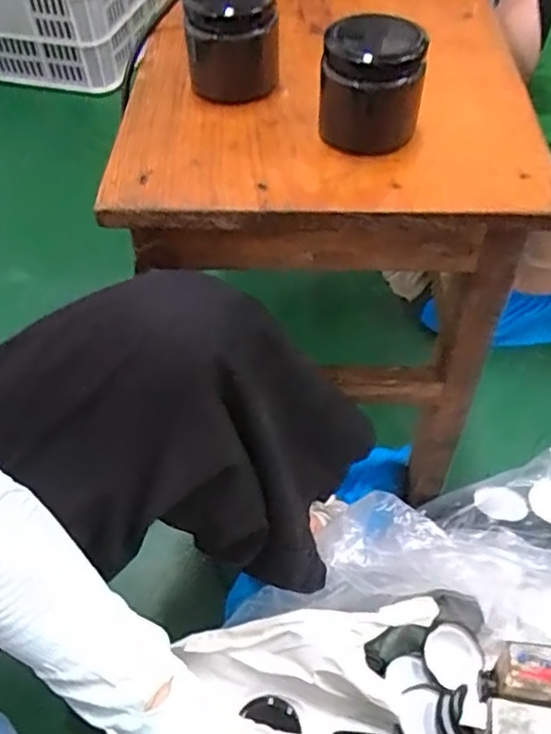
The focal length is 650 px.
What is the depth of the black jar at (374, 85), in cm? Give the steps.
Edge pixels: (374, 13), (374, 156)
Actual size ~ 9.6 cm
Size in the image = 156 - 13 = 143 px
Distance from the camera = focal length * actual size / size in the image = 650 * 9.6 / 143 = 43.6 cm
